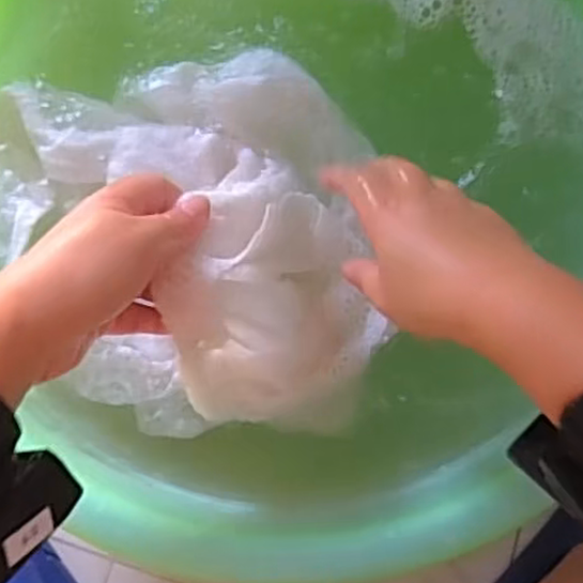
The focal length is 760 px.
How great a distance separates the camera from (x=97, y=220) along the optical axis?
1.072 ft

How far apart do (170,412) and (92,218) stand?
0.18m

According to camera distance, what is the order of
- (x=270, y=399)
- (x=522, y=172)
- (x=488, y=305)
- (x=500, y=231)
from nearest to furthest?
(x=488, y=305), (x=500, y=231), (x=270, y=399), (x=522, y=172)

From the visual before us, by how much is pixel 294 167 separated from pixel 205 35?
112mm

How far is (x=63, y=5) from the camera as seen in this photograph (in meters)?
0.51

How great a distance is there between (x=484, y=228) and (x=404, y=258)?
3.8 centimetres

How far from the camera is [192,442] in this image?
475mm

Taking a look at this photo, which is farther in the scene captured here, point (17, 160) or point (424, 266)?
point (17, 160)

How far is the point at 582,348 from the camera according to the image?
0.920 ft

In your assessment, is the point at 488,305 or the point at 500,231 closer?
the point at 488,305

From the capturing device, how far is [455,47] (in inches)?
20.21

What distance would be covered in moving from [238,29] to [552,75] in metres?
0.21

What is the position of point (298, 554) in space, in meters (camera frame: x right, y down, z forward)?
(0.004, 0.141, 0.406)

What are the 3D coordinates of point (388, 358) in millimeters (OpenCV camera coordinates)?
(61, 43, 481)

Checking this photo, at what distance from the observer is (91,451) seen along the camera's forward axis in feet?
1.46

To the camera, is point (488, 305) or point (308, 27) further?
point (308, 27)

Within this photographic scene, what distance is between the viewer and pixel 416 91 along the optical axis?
51.1 cm

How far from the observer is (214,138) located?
1.633ft

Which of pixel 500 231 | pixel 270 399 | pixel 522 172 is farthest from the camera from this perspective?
pixel 522 172

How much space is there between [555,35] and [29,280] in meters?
0.40

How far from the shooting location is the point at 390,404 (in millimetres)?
474

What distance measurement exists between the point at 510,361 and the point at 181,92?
0.31 metres

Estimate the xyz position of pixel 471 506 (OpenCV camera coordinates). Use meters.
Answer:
(0.095, 0.114, 0.404)
